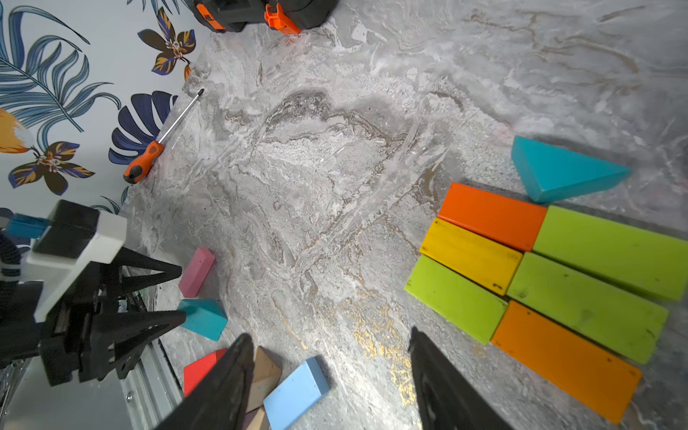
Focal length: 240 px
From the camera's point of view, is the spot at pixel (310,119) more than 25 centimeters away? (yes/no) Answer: Yes.
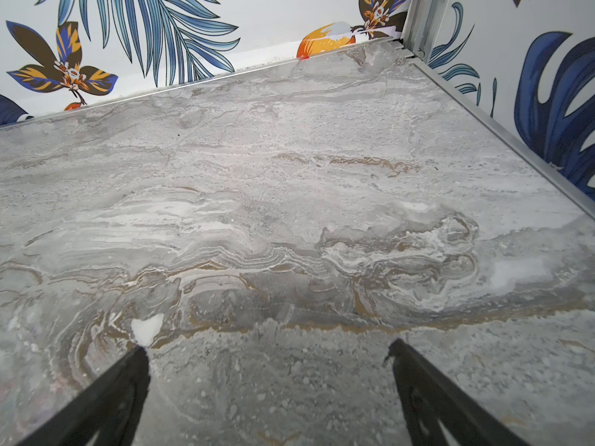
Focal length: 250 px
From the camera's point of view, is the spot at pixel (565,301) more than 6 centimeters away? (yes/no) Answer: Yes.
